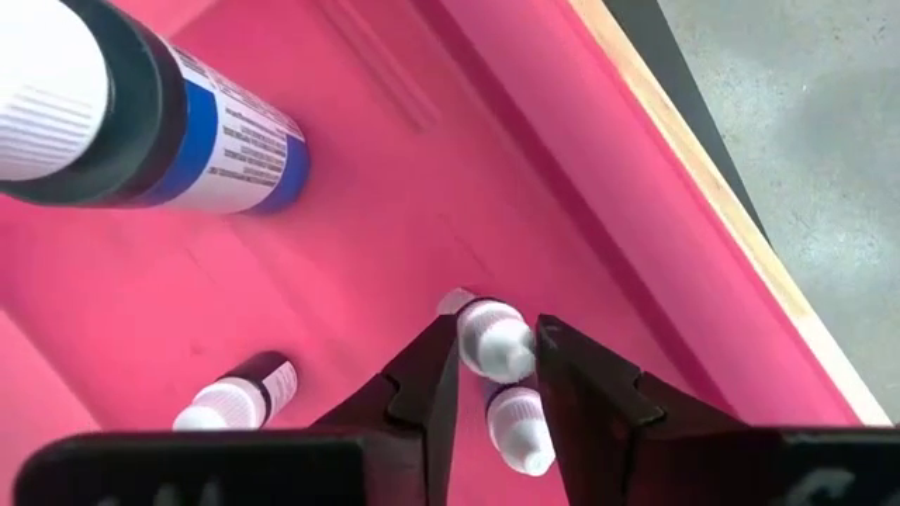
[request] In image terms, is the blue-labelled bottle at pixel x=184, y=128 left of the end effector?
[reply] yes
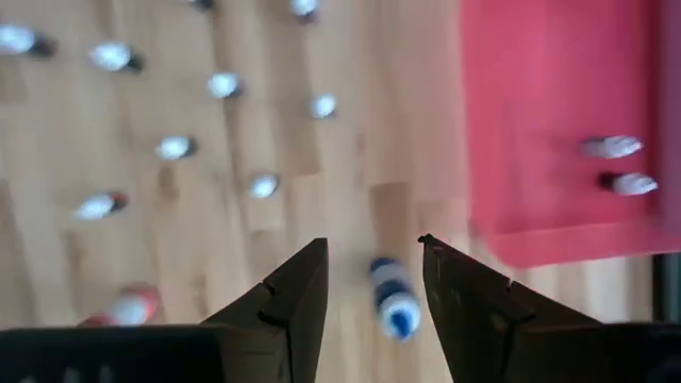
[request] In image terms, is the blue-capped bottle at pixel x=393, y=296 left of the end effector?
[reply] no
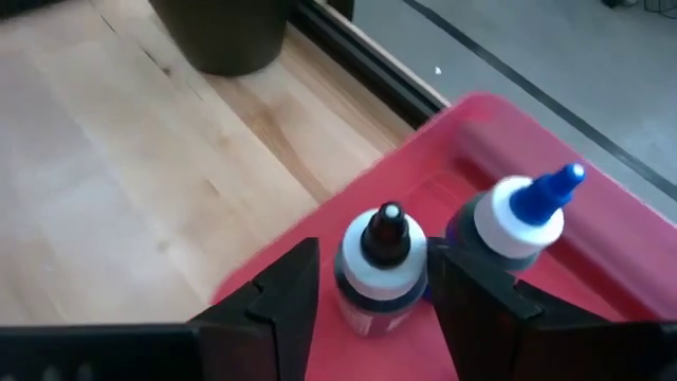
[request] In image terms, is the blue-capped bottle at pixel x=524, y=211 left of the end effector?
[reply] no
